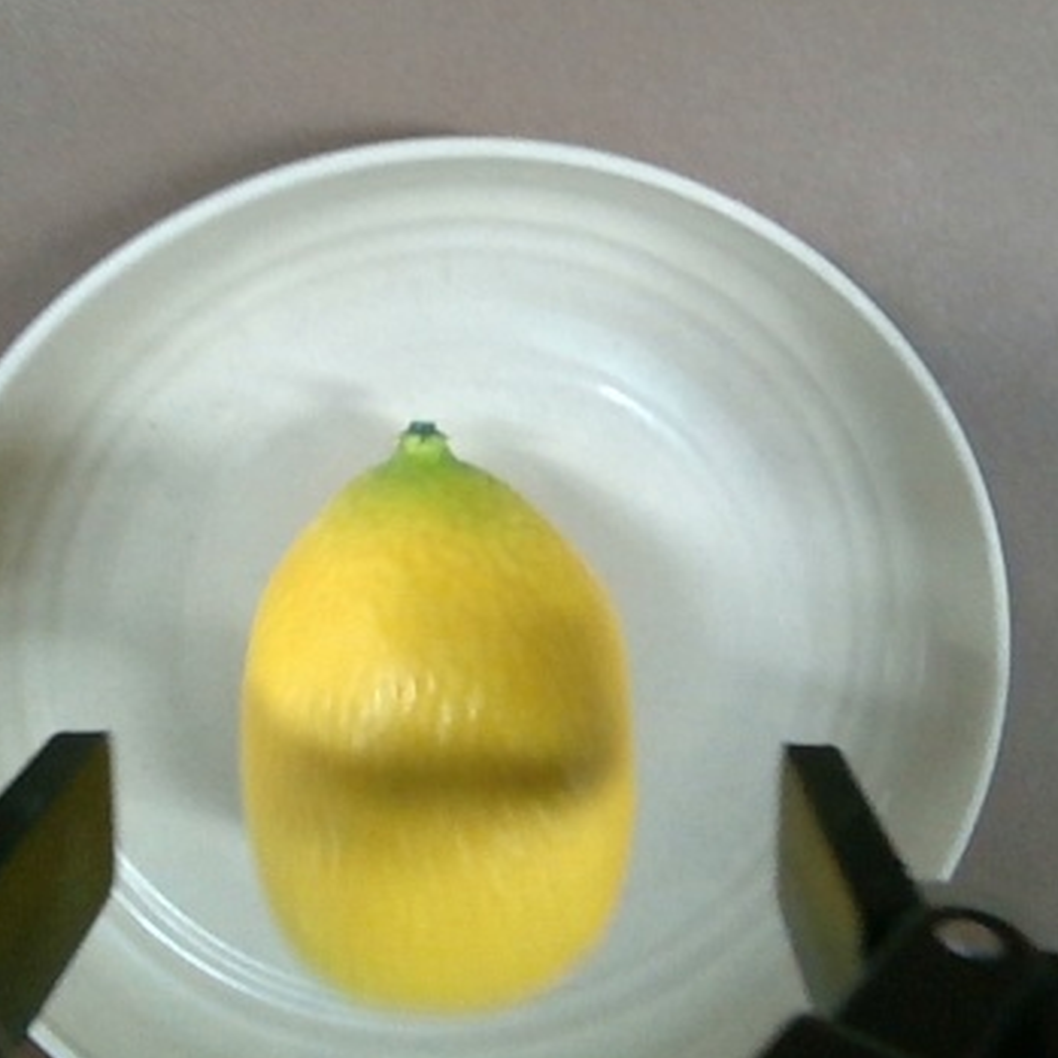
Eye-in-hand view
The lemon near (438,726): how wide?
58mm
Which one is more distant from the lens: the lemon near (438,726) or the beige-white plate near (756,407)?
the beige-white plate
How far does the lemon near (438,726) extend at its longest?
87mm
